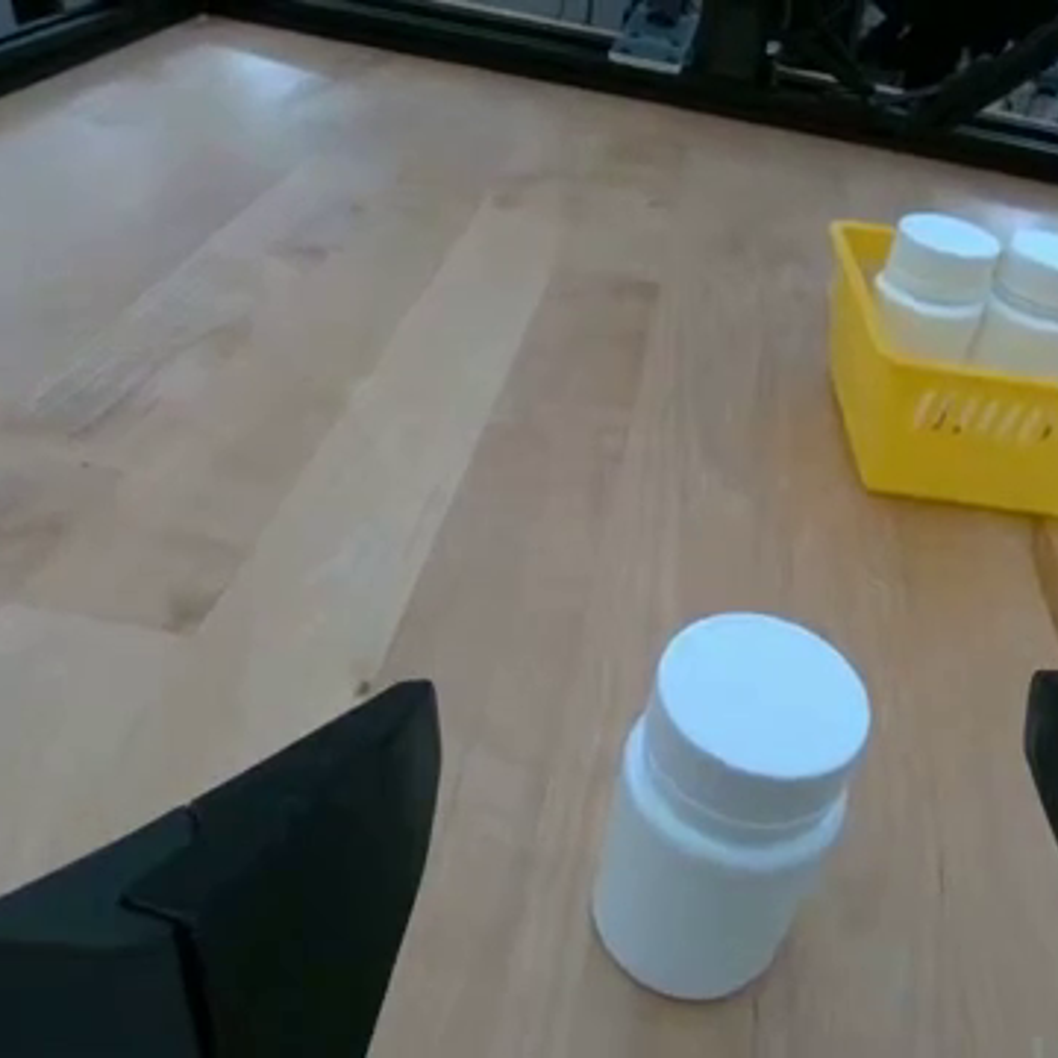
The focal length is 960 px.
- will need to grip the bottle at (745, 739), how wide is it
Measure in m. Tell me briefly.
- The breadth of the bottle at (745, 739) is about 0.037 m.
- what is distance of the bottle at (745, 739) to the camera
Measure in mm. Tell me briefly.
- In camera coordinates, the bottle at (745, 739) has a depth of 147 mm.
